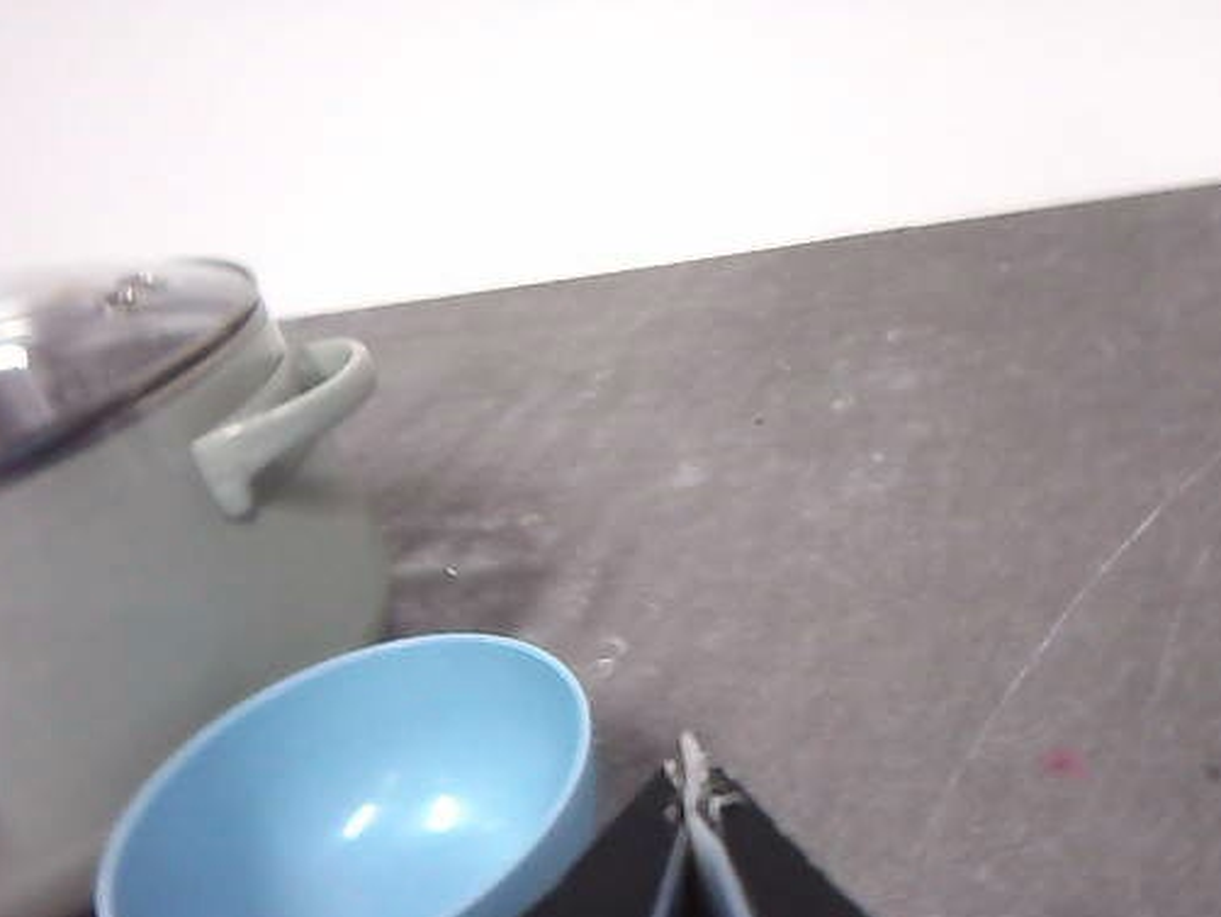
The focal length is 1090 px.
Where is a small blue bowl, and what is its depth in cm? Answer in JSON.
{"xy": [349, 816], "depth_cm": 31.7}
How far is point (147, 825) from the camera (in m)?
0.277
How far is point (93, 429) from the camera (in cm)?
28.5
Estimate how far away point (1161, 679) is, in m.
0.322
